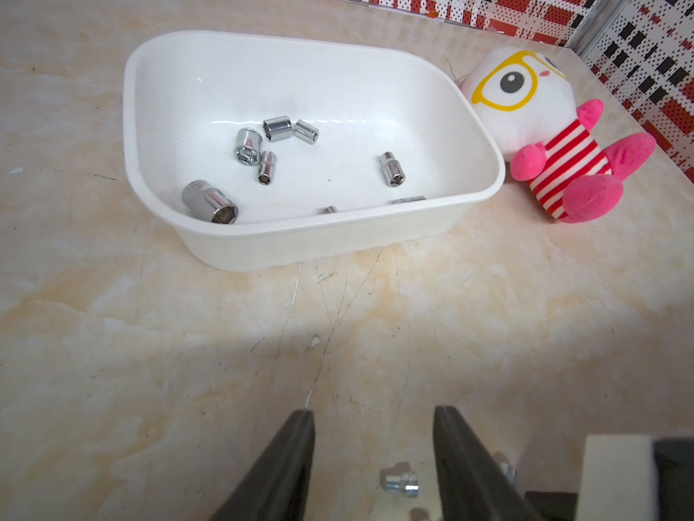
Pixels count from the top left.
**Left of the end effector or right of it, where's the plush doll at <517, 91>?
A. left B. right**
B.

**Please find the distance between the shallow white plastic storage box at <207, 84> and the gripper's fingertips.
A. 25.4 cm B. 5.3 cm C. 11.6 cm D. 2.5 cm**
A.

**left or right for the short socket at <248, 140>
A. left B. right**
A.

**up or down in the cam view to aim at the plush doll
A. up B. down**
A.

**How far ahead along the tool axis is the plush doll from the TCP?
A. 12.5 cm B. 25.4 cm**
B.

**how far forward along the gripper's axis is the short socket at <248, 140> relative to the finger tips
A. 74.5 cm B. 29.5 cm C. 46.8 cm D. 18.5 cm**
D.

